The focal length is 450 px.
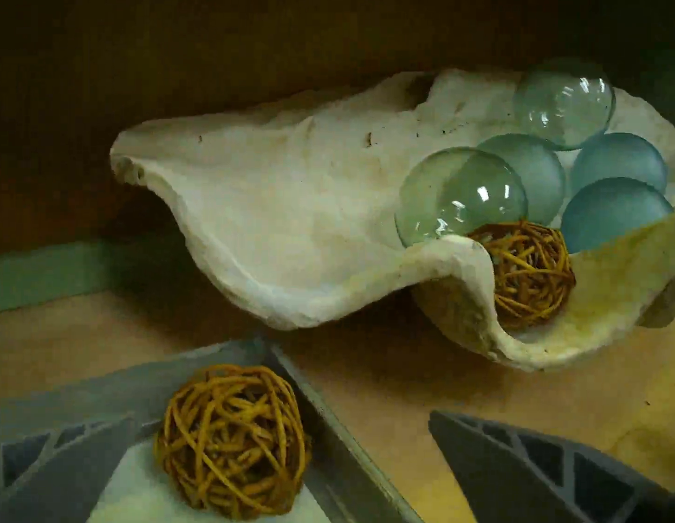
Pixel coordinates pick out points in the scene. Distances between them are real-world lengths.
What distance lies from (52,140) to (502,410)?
440 millimetres

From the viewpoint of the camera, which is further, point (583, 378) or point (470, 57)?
point (470, 57)

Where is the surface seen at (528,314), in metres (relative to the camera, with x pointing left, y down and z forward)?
(-0.119, 0.032, 0.282)

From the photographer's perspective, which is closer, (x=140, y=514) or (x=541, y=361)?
(x=140, y=514)

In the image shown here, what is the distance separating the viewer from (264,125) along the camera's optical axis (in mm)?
401

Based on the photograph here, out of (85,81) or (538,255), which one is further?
(85,81)

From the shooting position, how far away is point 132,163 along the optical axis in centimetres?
26.2

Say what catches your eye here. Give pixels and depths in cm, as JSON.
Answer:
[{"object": "shallow grey tray", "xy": [363, 510], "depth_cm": 21.9}, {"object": "big cream clam-shell bowl", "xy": [268, 213], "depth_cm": 36.2}]

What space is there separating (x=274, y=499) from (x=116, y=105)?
0.368 meters

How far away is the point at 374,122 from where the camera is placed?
0.452 metres

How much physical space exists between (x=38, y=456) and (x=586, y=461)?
0.315ft

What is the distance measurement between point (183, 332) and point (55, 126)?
0.725 ft

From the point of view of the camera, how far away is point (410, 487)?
26.2 cm

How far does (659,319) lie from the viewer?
31.1 cm

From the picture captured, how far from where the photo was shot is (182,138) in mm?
359

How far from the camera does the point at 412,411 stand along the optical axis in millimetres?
321

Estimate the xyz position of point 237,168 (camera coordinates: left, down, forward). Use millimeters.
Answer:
(81, -79, 374)

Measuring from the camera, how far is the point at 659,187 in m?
0.436
